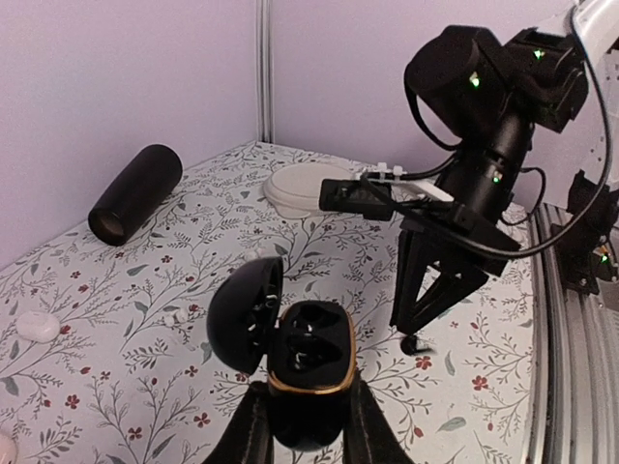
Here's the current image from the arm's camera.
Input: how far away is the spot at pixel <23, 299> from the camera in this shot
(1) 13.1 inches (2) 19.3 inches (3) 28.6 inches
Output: 1
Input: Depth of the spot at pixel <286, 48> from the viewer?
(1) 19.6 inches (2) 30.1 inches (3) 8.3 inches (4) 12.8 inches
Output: 2
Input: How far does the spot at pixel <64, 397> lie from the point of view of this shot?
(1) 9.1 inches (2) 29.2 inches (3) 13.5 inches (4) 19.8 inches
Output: 1
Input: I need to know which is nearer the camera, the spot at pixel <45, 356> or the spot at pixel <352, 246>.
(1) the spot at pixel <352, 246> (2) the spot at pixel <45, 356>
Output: 2
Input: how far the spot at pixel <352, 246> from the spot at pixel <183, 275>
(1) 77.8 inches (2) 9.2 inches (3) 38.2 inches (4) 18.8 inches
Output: 2
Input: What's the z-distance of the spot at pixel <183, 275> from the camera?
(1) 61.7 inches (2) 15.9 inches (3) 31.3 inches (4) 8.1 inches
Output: 2
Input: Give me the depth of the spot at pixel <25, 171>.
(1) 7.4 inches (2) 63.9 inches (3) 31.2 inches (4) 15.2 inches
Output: 4
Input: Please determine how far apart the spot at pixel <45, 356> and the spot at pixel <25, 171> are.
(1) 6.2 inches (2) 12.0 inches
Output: 2
